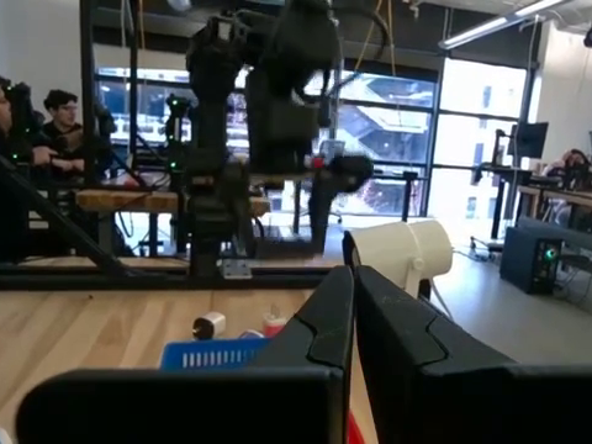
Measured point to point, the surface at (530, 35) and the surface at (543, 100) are 0.87m apart.
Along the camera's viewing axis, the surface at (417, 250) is 0.59m out.
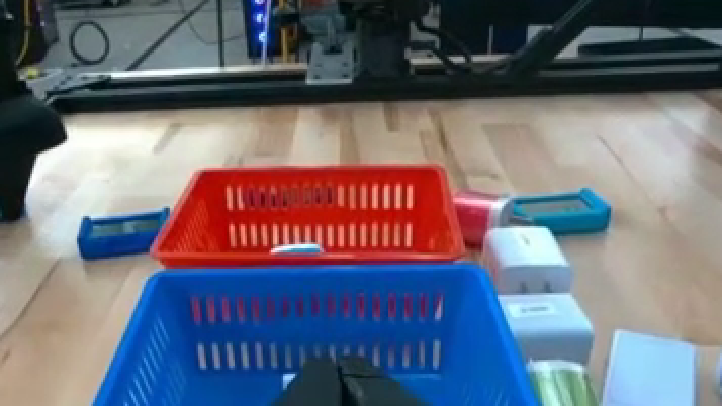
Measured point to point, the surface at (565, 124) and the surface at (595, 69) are 0.13m apart.
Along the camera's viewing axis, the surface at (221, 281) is 0.30m out.
